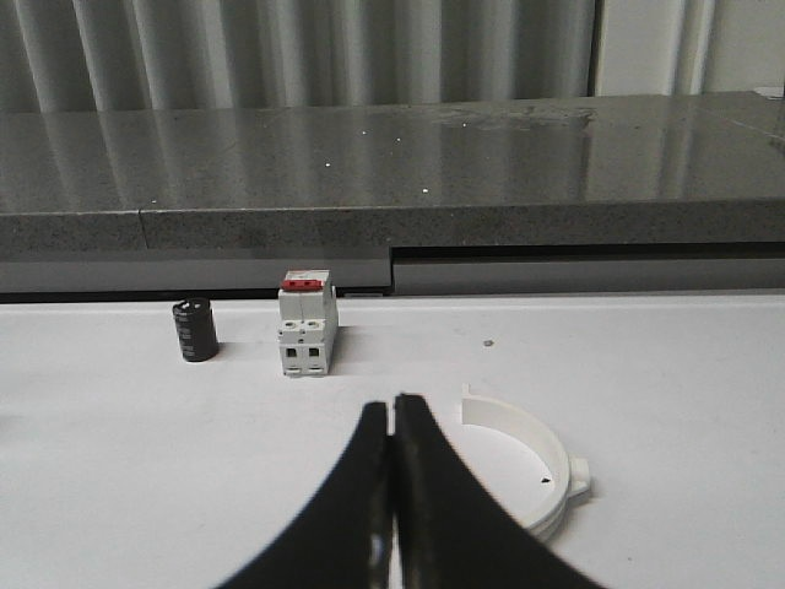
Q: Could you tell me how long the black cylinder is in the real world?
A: ~5.3 cm
